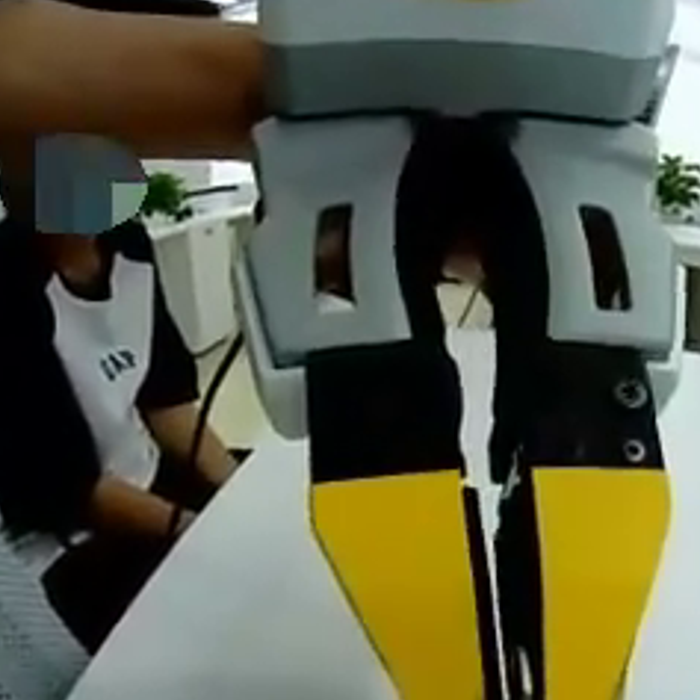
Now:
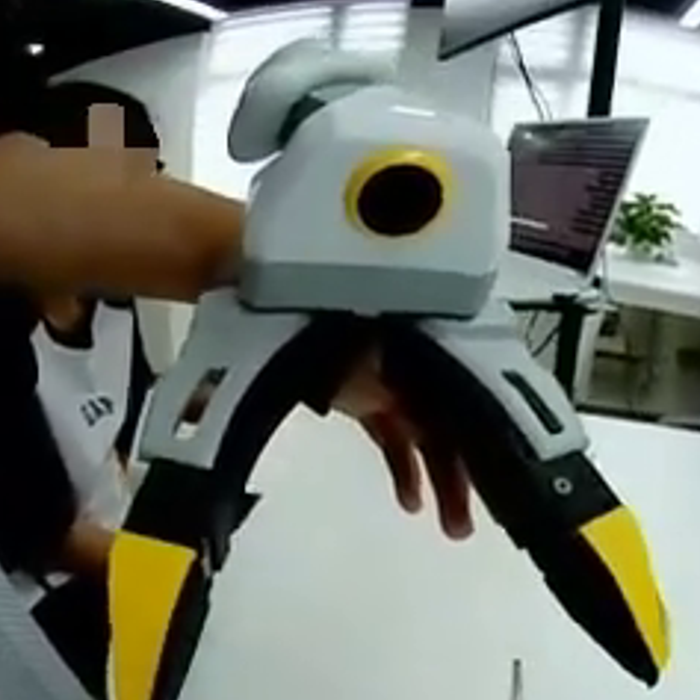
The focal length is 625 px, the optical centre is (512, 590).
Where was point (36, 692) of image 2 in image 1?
[7, 628]
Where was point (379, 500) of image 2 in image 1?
hidden
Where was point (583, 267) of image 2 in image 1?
hidden
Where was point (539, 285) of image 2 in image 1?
hidden
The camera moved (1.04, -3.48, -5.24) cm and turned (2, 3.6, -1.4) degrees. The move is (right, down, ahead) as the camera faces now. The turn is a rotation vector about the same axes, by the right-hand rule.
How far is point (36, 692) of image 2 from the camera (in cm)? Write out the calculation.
Same point in image 1: (7, 628)
Lens distortion: too large to triangulate
Depth ≈ 23.3 cm
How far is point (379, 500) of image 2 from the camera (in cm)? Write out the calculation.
Same point in image 1: hidden, so can't triangulate
Depth ≈ 47.6 cm
